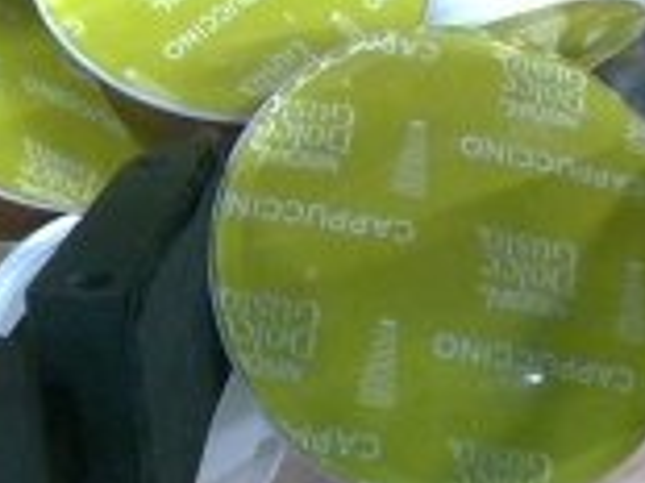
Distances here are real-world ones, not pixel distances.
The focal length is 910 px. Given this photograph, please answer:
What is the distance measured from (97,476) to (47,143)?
6.7 centimetres

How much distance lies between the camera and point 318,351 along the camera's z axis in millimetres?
84

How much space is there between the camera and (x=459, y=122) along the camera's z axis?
9.0 centimetres

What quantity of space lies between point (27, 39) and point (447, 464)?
0.091m

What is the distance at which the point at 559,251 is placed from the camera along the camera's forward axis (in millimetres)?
88

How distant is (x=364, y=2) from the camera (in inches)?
4.73

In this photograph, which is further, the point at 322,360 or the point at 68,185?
the point at 68,185

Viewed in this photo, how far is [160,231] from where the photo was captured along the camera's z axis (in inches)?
3.23

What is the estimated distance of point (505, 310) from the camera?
86mm

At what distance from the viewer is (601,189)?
9.0cm

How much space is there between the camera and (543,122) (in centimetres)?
9.1

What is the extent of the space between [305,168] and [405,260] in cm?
1.3

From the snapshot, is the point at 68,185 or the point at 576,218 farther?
the point at 68,185

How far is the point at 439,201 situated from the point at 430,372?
0.054ft

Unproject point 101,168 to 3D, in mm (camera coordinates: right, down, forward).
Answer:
(-32, -11, 134)

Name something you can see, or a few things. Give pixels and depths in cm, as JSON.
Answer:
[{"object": "green-topped coffee pod", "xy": [455, 268], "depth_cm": 8.6}]

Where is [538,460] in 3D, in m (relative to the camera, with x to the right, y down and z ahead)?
(0.020, 0.020, 0.083)
